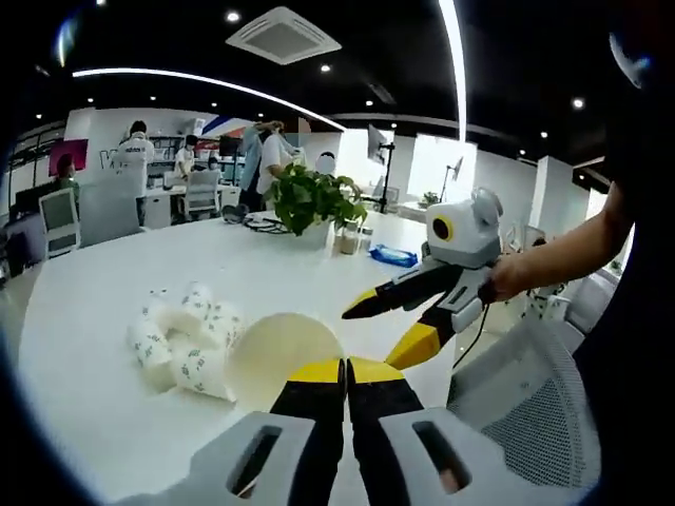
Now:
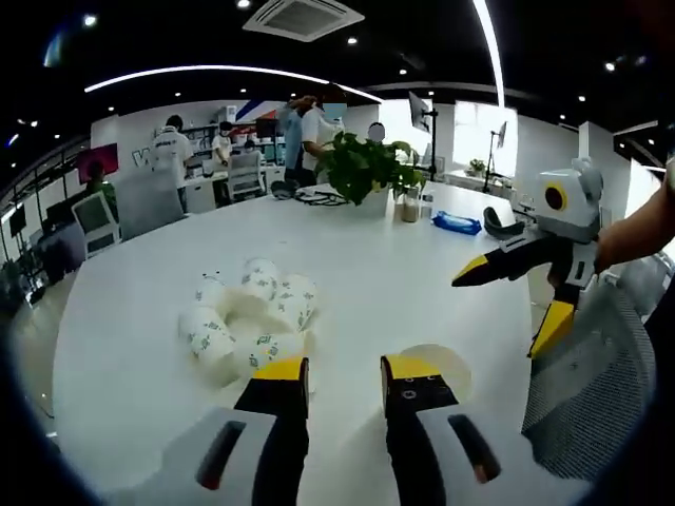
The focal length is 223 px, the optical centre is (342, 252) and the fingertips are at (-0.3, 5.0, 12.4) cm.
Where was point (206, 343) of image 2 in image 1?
[149, 352]
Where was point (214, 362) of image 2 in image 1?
[155, 369]
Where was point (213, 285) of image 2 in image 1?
[158, 302]
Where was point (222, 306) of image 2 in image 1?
[163, 321]
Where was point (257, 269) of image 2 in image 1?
[196, 292]
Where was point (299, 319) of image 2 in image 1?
[226, 339]
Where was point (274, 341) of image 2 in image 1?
[202, 355]
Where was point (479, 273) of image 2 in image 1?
[368, 305]
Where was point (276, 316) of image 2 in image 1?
[207, 334]
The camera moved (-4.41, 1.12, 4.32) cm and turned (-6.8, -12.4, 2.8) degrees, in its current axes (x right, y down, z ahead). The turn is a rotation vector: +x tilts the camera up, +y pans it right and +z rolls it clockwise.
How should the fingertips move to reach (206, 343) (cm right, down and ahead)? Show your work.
Match in image 1: (149, 352)
Lens distortion: too large to triangulate
Depth by eye ≈ 20.4 cm
Right of the camera ≈ -15.6 cm
Down from the camera ≈ 10.3 cm
From the fingertips = (right, down, depth) - fingertips = (-15.6, 10.3, 20.4) - (-0.3, 5.0, 12.4) = (-15.3, 5.3, 8.0) cm
If I closed now, would that point be between the fingertips? no
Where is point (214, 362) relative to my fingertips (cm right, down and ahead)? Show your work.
Match in image 1: (155, 369)
Lens distortion: too large to triangulate
Depth by eye ≈ 19.3 cm
Right of the camera ≈ -14.1 cm
Down from the camera ≈ 12.0 cm
From the fingertips = (right, down, depth) - fingertips = (-14.1, 12.0, 19.3) - (-0.3, 5.0, 12.4) = (-13.8, 7.0, 6.9) cm
If I closed now, would that point be between the fingertips? no
